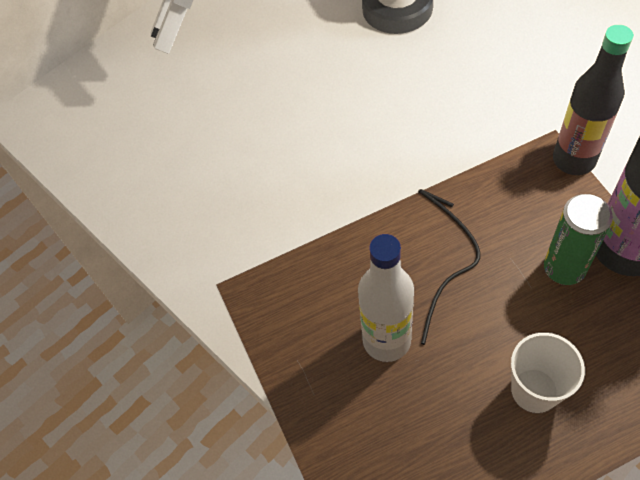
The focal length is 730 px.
**Question:** i need the depth for the cup at (545, 371)
**Answer:** around 854 mm

**Question:** i need the depth for the bottle at (386, 302)
**Answer:** around 754 mm

**Question:** i need the depth for point (585, 242)
**Answer:** around 818 mm

**Question:** i need the depth for point (353, 70)
**Answer:** around 1127 mm

